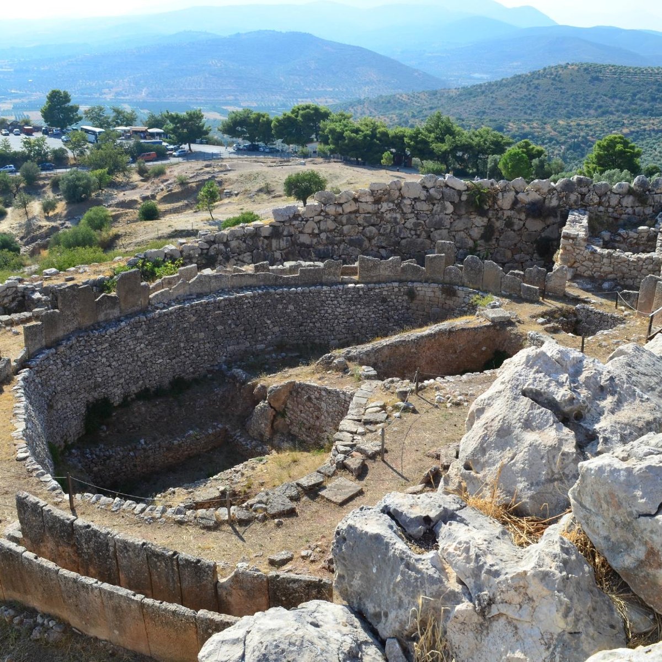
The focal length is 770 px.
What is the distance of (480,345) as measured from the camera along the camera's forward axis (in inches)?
694

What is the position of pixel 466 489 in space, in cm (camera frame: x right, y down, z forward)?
(160, 187, 907)

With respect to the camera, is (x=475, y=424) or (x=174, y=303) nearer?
(x=475, y=424)

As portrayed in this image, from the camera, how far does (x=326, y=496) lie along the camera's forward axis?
1184 cm

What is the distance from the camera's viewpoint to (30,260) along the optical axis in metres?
41.2

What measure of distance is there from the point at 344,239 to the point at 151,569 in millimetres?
15220

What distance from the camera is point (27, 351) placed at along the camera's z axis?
1598cm

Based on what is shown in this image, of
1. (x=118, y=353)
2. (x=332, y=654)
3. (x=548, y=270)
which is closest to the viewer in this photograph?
(x=332, y=654)

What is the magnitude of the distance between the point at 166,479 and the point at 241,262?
7981 mm

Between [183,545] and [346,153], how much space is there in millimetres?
63102

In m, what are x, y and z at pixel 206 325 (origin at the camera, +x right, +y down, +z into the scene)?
(-3.09, -0.13, 18.92)

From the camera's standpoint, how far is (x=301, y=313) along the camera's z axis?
19.9m

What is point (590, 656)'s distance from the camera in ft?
21.1

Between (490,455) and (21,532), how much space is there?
666 cm

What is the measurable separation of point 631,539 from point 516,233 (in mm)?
17319

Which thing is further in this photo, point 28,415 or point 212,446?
point 212,446

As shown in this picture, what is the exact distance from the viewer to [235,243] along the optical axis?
22.4 m

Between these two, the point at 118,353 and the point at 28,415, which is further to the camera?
the point at 118,353

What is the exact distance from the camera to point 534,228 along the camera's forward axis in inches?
914

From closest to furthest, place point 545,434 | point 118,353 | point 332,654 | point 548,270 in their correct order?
point 332,654, point 545,434, point 118,353, point 548,270

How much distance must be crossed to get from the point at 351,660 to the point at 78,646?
14.8 feet

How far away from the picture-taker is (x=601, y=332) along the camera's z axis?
1691 cm

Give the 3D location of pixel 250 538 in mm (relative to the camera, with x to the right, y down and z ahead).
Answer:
(-1165, 2993, 11031)
